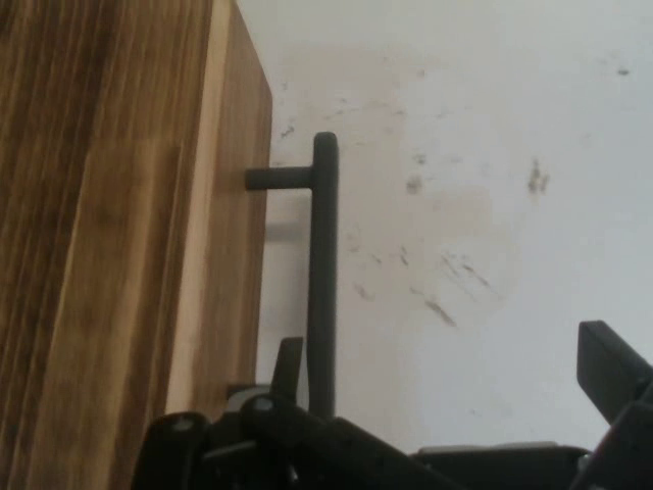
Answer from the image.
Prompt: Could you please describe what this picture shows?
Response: A dark gripper is close to a dark bar handle fixed to a brown wooden piece of furniture, with a pale, scuffed surface behind it.

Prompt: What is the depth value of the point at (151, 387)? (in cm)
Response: About 26.0 cm.

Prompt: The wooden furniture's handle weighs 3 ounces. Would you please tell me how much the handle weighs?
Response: 3 ounces.

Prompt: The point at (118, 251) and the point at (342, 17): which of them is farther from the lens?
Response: The point at (342, 17).

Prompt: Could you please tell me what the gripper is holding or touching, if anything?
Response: The gripper doesn't appear to be holding anything, though one of its fingers is very close to the dark bar handle and may be touching it.

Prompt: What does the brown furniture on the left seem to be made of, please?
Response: It seems to be wood.

